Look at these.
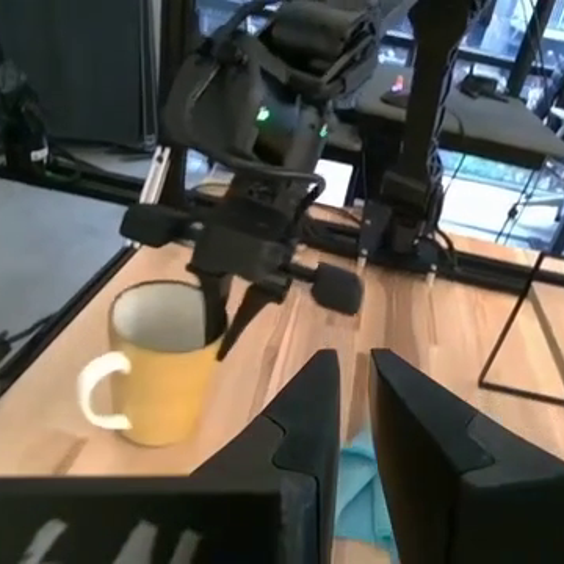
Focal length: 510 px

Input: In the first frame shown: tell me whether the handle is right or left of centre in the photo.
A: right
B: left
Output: B
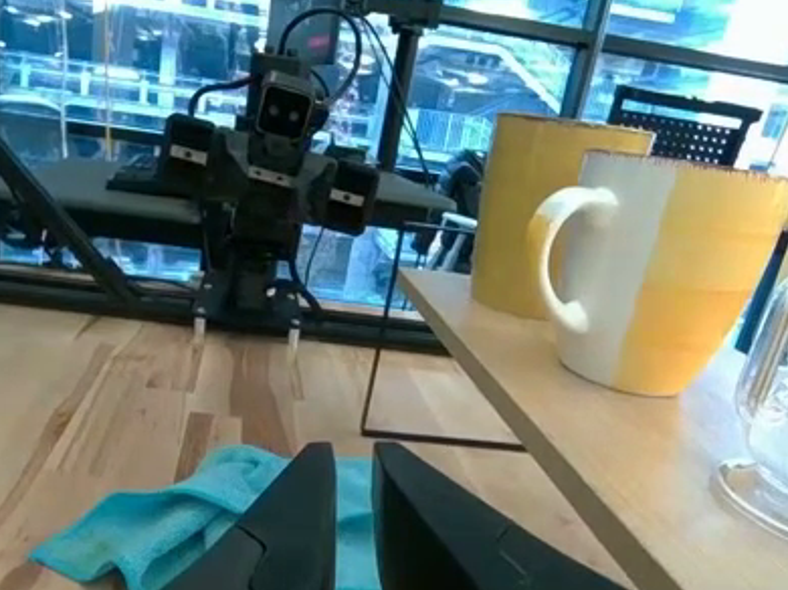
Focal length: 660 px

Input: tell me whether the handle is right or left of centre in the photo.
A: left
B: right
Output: B
